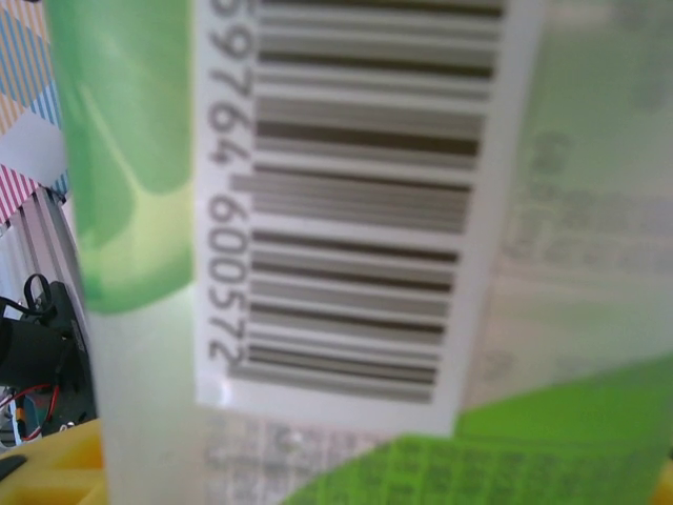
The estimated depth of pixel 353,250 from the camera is 2.0 inches.
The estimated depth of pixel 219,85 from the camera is 1.9 inches.
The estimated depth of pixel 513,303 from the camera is 2.0 inches.
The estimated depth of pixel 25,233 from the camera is 22.8 inches.
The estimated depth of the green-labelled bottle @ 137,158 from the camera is 2.0 inches.
